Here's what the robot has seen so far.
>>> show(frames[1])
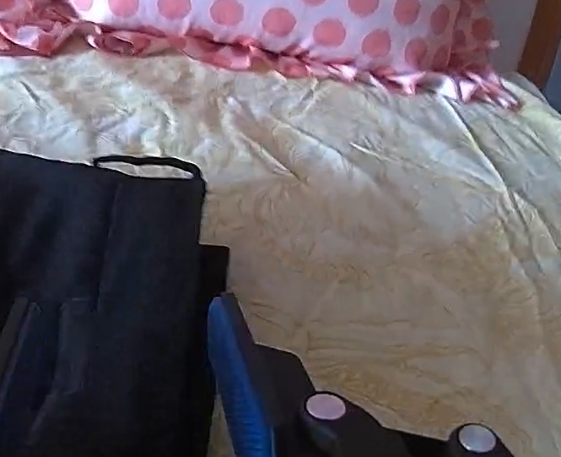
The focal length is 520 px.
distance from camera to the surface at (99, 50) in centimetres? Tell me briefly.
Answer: I'd say 40.2 cm.
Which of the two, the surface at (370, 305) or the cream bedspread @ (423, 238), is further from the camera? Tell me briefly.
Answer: The cream bedspread @ (423, 238) sits farther back.
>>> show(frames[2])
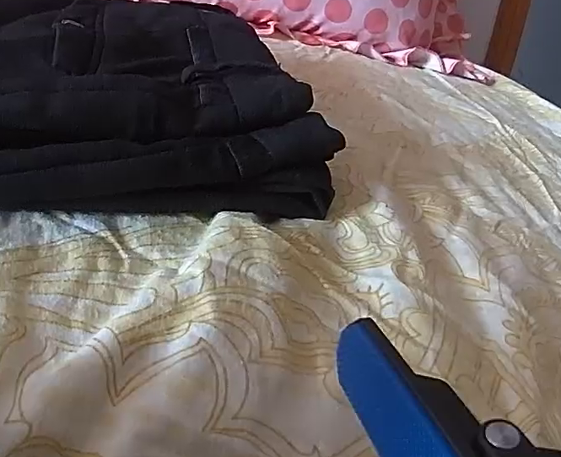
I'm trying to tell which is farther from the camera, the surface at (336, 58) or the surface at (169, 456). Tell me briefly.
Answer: The surface at (336, 58) is farther.
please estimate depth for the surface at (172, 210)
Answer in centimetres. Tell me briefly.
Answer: Maybe 19.8 cm.
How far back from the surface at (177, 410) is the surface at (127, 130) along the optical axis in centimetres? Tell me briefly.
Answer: It's 5.8 cm farther away.
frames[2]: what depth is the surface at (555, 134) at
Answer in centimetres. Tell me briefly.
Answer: The camera is 48.6 cm from the surface at (555, 134).
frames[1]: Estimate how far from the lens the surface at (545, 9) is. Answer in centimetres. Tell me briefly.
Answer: It's roughly 63.1 cm from the lens.
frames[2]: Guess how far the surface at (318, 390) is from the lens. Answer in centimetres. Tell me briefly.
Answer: 14.8 cm from the camera.
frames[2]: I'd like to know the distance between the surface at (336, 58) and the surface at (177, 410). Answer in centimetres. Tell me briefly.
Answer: About 42.2 cm.
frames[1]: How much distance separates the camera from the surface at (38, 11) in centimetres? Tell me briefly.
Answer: Close to 40.7 cm.
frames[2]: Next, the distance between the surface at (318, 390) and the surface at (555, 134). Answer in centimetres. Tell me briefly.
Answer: Around 45.9 cm.
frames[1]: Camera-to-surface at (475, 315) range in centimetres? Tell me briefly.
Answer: The depth is 26.0 cm.
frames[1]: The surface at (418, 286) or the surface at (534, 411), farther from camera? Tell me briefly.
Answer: Farther: the surface at (418, 286)
